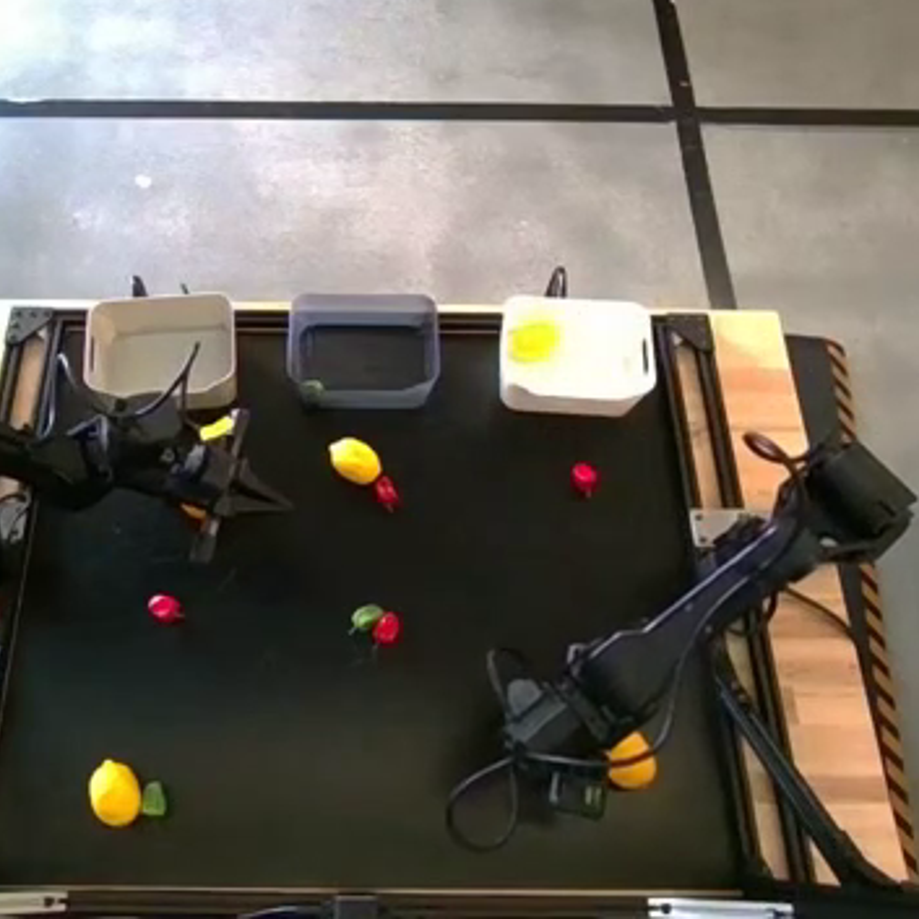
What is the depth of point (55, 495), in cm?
86.9
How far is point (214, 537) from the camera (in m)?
0.91
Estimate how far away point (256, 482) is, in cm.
95.2
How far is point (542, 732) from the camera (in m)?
0.75
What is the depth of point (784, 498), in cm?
68.5
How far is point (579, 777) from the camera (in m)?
0.84
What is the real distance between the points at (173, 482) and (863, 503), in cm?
65.2
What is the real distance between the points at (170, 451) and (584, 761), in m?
0.55
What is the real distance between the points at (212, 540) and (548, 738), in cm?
39.7
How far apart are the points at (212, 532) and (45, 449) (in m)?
0.19
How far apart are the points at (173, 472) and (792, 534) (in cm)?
60.3
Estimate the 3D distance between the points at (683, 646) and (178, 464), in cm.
53.9
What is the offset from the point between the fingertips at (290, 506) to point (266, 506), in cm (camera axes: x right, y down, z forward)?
-2.6, -0.1, -1.9
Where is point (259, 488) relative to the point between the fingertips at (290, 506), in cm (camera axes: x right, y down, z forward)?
-3.5, -2.2, -1.8
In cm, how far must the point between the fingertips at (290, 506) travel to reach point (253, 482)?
5.3
